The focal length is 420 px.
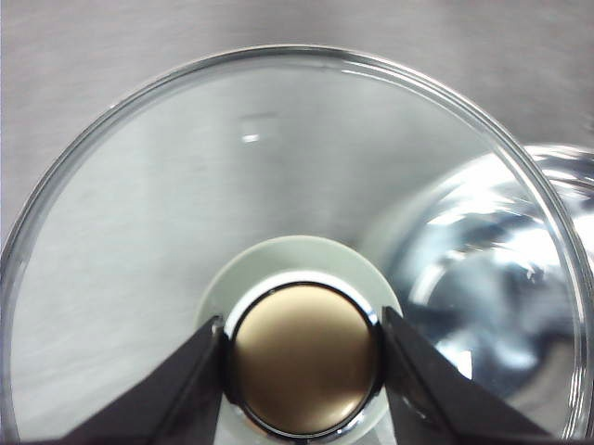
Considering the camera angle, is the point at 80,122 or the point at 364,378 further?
the point at 80,122

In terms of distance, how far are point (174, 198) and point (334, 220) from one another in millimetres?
151

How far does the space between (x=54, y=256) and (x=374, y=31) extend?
14.64 inches

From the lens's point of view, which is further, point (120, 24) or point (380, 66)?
point (120, 24)

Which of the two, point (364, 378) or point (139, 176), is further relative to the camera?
point (139, 176)

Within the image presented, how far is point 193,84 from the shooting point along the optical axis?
0.579 ft

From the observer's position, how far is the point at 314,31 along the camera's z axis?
1.390ft

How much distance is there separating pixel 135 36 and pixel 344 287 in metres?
0.412

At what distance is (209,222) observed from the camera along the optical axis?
1.283ft

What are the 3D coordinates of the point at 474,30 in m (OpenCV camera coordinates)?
(0.166, -0.193, 0.425)

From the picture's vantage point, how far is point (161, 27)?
421 mm

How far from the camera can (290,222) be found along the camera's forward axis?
39.2cm

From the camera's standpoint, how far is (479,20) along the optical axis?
42.7cm

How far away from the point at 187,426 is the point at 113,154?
37.2cm

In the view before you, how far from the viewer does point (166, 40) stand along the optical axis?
0.419 m

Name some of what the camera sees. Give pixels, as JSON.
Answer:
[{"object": "glass lid", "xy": [186, 185]}]

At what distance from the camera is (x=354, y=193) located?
1.306ft

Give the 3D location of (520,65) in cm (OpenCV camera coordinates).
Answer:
(20.9, -15.5, 42.0)
